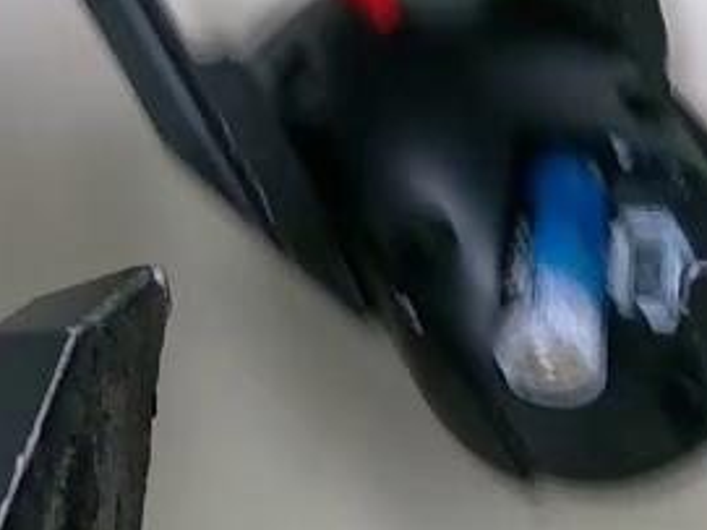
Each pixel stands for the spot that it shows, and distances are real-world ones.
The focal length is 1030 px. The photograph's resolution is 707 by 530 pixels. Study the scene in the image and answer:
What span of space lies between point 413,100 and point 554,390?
50 mm

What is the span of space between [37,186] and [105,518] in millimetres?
126

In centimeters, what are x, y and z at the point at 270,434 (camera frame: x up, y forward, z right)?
(-2.7, 16.3, -1.3)

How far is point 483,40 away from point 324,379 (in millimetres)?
60

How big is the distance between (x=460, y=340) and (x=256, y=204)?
3.8 centimetres

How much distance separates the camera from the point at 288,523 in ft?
0.511

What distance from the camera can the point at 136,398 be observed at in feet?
0.289

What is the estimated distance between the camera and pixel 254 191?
0.523 ft

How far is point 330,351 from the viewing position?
6.68 inches

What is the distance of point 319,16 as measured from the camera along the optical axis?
0.172m

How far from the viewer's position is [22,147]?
195 millimetres

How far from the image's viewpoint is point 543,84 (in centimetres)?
15.8

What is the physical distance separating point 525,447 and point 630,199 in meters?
0.039

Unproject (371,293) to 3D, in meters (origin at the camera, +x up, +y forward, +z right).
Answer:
(-0.004, 0.164, 0.003)

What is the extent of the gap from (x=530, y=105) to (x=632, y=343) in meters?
0.039

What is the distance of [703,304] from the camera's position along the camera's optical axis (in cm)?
10.7

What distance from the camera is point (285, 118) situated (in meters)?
0.168

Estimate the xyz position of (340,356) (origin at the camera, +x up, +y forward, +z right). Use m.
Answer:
(-0.015, 0.169, -0.002)
